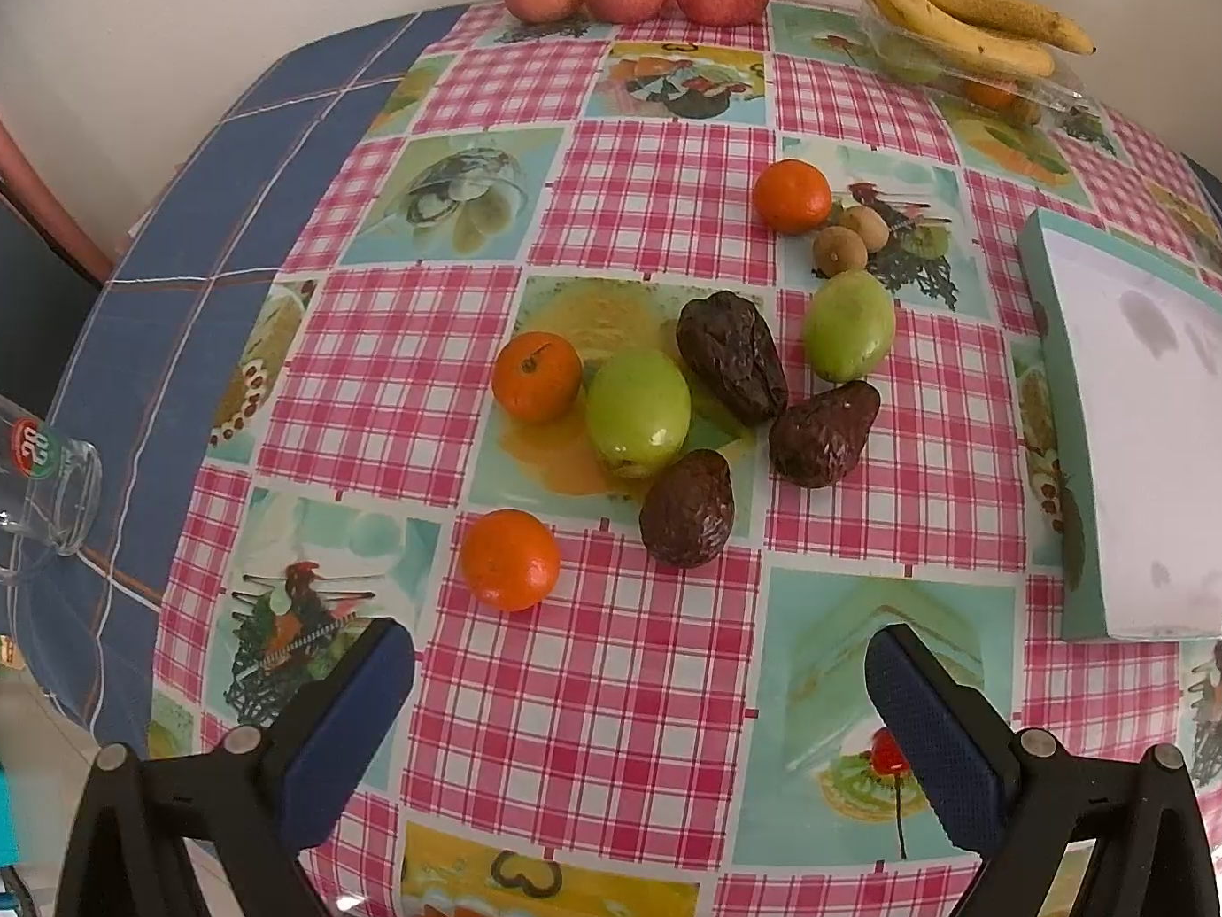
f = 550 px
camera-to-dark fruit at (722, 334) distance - 19.9 cm
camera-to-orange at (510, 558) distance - 17.8 cm
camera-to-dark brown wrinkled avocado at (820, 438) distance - 18.8 cm
